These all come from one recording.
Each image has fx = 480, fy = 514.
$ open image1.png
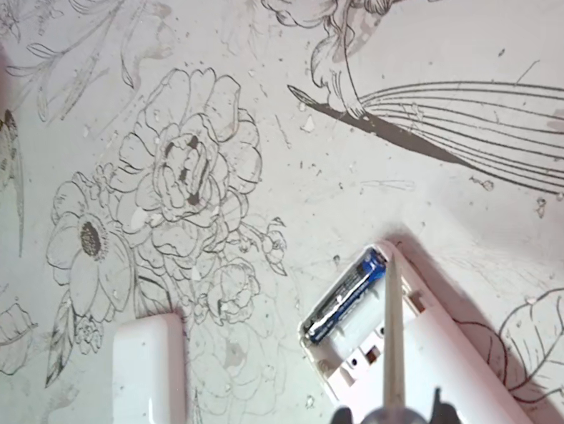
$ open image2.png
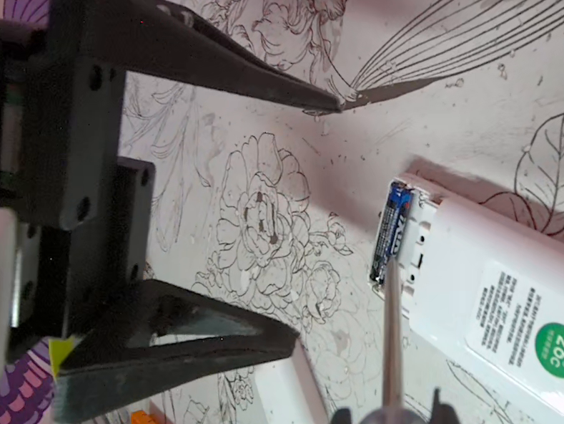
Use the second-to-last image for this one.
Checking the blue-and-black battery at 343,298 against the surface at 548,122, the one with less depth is the surface at 548,122.
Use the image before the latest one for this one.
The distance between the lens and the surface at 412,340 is 6.4in.
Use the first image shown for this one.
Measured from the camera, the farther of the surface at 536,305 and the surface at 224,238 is the surface at 224,238.
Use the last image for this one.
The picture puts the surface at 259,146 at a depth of 12.6in.
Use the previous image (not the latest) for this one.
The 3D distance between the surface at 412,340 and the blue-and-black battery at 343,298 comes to 1.4in.
